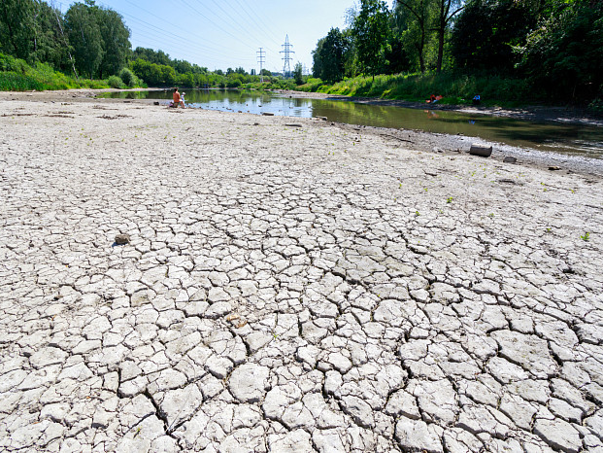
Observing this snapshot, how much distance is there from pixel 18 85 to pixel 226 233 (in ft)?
144

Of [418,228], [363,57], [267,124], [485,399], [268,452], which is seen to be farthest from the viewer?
[363,57]

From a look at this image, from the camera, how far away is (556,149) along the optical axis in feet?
39.0

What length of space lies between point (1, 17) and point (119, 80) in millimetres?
18501

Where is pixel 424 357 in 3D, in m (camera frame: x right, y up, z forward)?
(1.12, -1.18, 2.77)

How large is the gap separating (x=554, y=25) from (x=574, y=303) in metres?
30.8

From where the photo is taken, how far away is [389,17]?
1852 inches

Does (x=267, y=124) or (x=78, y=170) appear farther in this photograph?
(x=267, y=124)

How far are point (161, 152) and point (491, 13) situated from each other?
115ft

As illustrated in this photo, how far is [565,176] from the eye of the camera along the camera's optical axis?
8217 millimetres

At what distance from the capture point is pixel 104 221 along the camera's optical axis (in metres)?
5.00

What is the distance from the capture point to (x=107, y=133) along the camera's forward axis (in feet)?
38.1

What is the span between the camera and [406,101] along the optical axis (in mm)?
32231

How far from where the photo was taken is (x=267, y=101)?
40.9 m

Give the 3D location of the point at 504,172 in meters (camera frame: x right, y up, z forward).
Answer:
(5.49, 1.46, 8.27)

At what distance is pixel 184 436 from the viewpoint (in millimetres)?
2109

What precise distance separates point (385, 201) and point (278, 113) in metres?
22.2

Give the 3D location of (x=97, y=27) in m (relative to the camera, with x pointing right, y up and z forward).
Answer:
(-36.81, 35.84, 55.19)

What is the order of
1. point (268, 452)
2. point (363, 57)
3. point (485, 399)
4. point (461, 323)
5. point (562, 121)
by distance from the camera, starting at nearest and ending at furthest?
point (268, 452) → point (485, 399) → point (461, 323) → point (562, 121) → point (363, 57)

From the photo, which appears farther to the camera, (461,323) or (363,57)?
(363,57)

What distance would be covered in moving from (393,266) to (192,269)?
2617 mm

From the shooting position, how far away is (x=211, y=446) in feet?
6.71

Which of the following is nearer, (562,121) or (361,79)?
(562,121)
